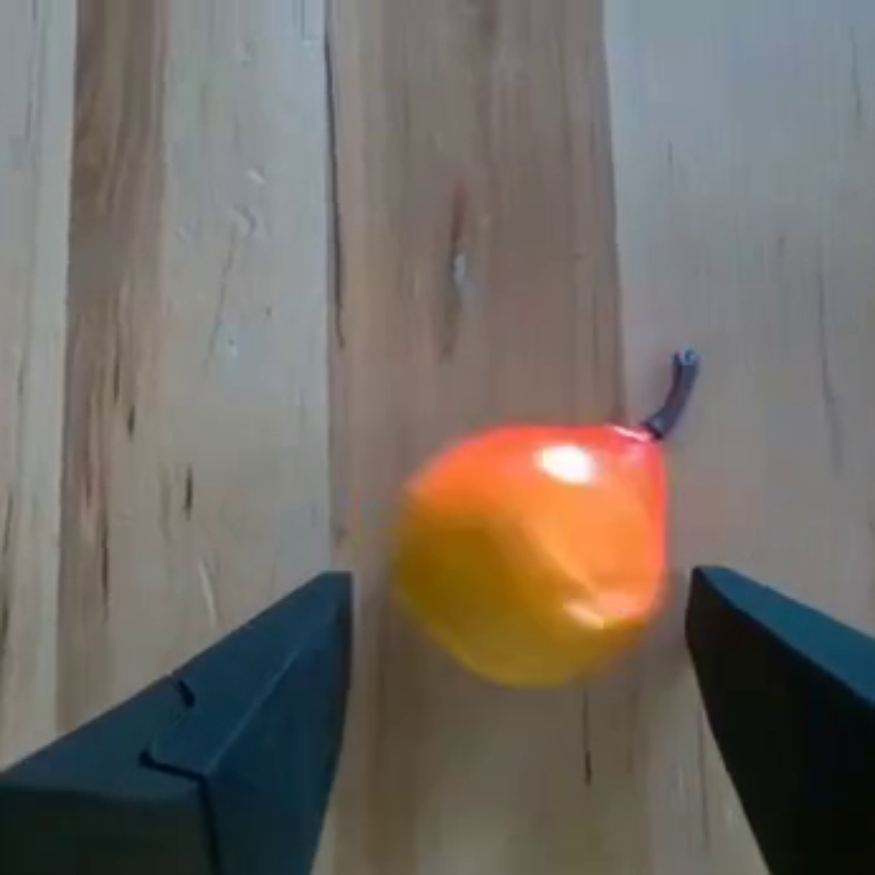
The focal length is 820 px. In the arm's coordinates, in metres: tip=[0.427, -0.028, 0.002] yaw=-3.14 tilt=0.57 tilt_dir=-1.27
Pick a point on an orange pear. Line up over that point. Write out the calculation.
Orange pear: pixel (533, 551)
Spot straight below the gripper: (536, 594)
Gap right in the image: about 0.002 m
Gap up in the image: about 0.004 m
Image right, in the arm's axes = (cos(yaw), sin(yaw)) = (cos(-3.14), sin(-3.14)) = (-1.000, -0.002)
Image up, in the arm's axes = (-sin(yaw), cos(yaw)) = (0.002, -1.000)
Move = gap right * image right + gap up * image up = 0.002 * (-1.000, -0.002) + 0.004 * (0.002, -1.000) = (-0.002, -0.004) m
Target = tip + move = (0.427, -0.028) + (-0.002, -0.004) = (0.425, -0.032) m
Length of the move = sqrt((-0.002)^2 + (-0.004)^2) = 0.004 m
Lined up already (within 0.02 m)? 0.004 < 0.02, so yes
